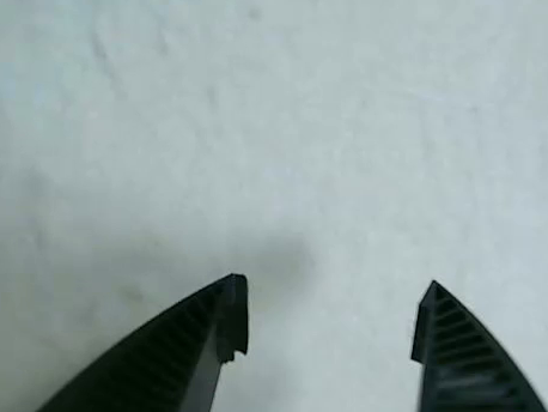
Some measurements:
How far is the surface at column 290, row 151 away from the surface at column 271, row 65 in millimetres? About 28 millimetres
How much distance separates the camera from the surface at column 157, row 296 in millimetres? About 145 millimetres
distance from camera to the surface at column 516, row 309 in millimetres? About 166 millimetres
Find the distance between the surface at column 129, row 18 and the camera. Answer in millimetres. About 163 millimetres
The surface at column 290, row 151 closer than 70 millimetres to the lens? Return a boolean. False
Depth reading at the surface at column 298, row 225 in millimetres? About 158 millimetres
